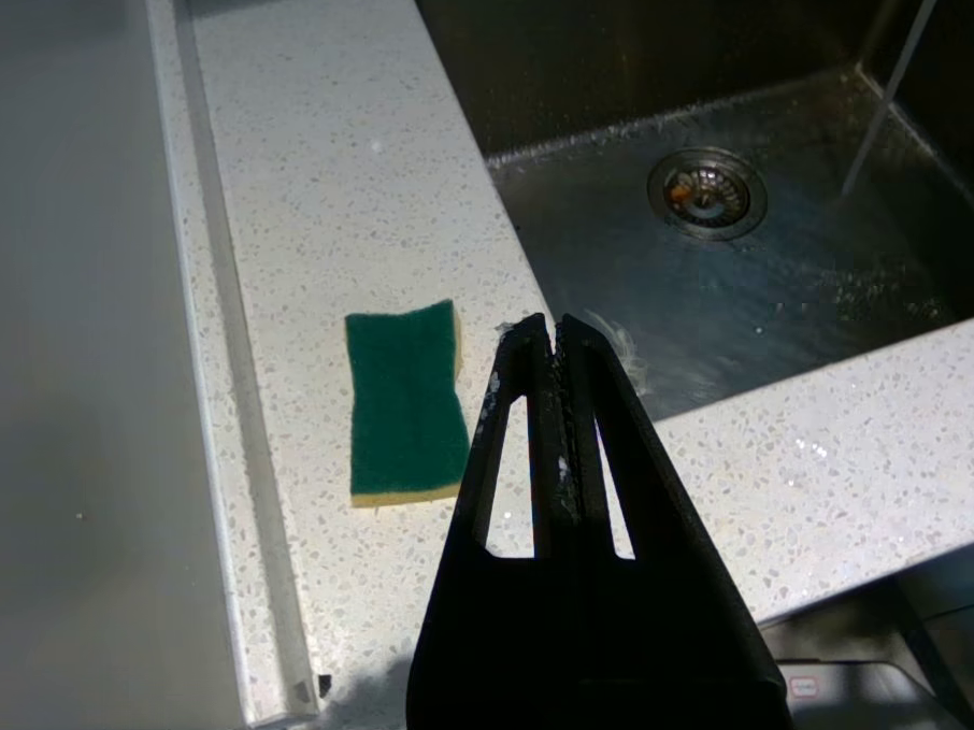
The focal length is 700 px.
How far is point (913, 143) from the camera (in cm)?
73.4
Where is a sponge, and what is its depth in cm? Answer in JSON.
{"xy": [403, 402], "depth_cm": 33.9}
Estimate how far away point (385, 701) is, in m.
0.284
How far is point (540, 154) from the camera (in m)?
0.721
